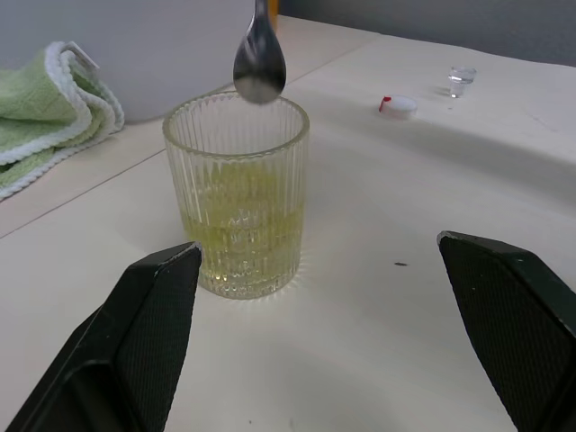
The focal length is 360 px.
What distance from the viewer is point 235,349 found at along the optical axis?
0.567ft

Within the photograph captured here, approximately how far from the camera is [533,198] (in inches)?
10.58

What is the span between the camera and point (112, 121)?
0.314 metres

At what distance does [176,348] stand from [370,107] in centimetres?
36.4

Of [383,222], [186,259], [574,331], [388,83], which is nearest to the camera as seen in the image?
[574,331]

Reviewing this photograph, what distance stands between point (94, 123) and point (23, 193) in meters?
0.079

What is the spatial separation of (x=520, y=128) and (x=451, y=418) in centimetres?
33.1

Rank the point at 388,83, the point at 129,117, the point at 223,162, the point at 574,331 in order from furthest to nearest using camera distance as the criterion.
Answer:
the point at 388,83
the point at 129,117
the point at 223,162
the point at 574,331

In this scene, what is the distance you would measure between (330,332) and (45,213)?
0.714 ft

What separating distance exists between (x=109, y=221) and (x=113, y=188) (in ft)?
0.135

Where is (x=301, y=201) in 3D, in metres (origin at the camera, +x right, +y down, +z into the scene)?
(0.007, -0.007, 0.186)

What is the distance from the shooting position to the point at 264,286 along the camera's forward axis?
194 mm

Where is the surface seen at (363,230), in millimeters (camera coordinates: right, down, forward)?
(51, 12, 238)

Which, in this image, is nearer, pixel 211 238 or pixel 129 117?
pixel 211 238

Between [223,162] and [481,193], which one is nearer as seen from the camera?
[223,162]

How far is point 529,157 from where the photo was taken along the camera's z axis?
1.038ft

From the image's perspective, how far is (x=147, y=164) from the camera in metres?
0.302

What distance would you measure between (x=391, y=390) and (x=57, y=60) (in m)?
0.317

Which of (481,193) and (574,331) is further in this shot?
(481,193)

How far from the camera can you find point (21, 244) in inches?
8.98

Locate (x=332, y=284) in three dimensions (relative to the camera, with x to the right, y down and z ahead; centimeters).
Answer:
(2.6, 4.1, 20.4)

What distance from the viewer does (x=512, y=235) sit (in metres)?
0.236

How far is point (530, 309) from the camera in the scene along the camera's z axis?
65 millimetres
